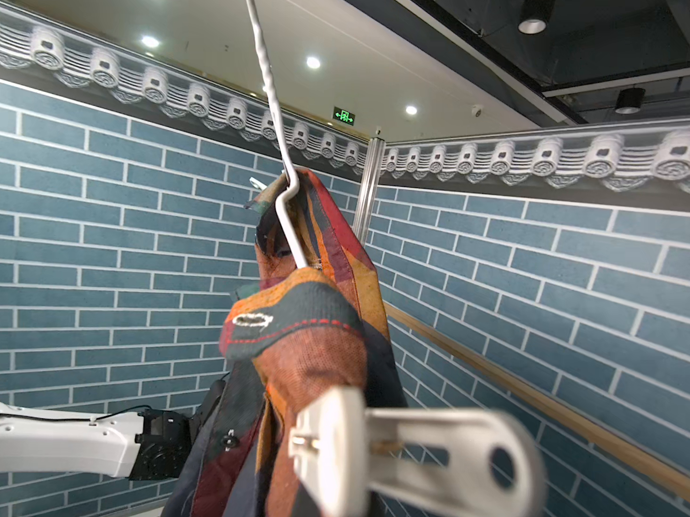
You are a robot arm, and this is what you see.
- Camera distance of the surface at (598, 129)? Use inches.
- around 19.4in
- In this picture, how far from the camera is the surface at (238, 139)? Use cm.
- around 71.7cm
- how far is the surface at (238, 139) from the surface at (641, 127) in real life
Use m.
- around 0.697m
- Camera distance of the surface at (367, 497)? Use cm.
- around 6.5cm
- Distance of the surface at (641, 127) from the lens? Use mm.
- around 452mm
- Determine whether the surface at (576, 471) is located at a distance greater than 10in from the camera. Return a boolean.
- true
